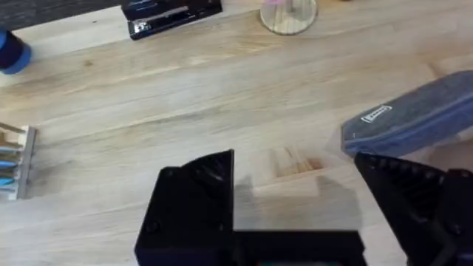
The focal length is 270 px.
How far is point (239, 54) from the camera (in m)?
0.487
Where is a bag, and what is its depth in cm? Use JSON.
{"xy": [414, 117], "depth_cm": 32.7}
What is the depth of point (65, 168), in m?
0.465
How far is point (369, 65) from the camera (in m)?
0.451
